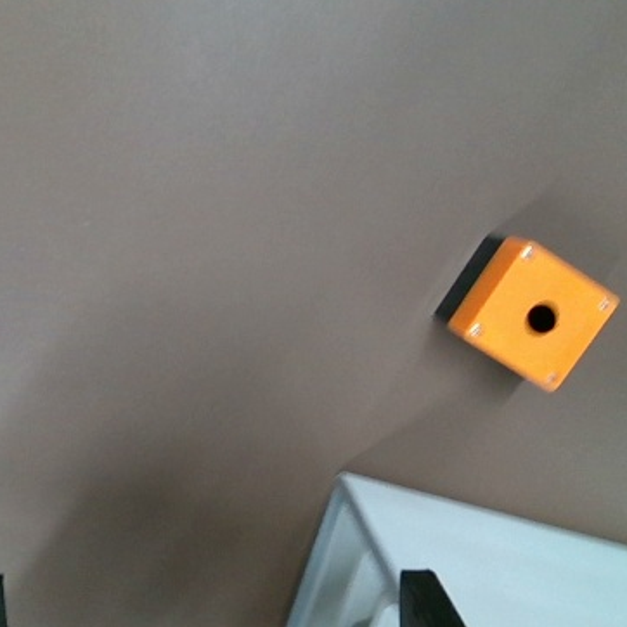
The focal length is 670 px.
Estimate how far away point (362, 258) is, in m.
0.481
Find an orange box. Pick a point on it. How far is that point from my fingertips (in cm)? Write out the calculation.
Where the fingertips would meet: at (202, 582), depth ≈ 16.4 cm
Orange box: at (522, 305), depth ≈ 43.2 cm
Ahead = object depth - fingertip depth = 43.2 - 16.4 = 26.8 cm
Right of the fingertips ≈ 18.9 cm
Down from the fingertips ≈ -8.1 cm
Distance = √(ahead² + right² + down²) = √(26.8² + 18.9² + (-8.1)²) = 33.8 cm
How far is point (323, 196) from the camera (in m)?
0.468
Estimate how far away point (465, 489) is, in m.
0.533
